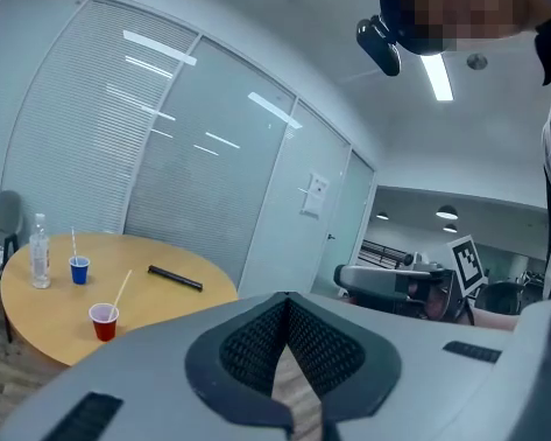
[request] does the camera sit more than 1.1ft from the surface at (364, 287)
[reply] no
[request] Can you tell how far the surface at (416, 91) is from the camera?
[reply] 6ft
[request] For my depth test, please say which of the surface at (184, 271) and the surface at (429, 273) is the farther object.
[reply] the surface at (184, 271)
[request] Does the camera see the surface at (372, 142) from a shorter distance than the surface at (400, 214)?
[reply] yes
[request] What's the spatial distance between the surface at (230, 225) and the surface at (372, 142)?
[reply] 9ft
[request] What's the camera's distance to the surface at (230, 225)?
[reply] 5ft
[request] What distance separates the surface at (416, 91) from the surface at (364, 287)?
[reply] 10ft
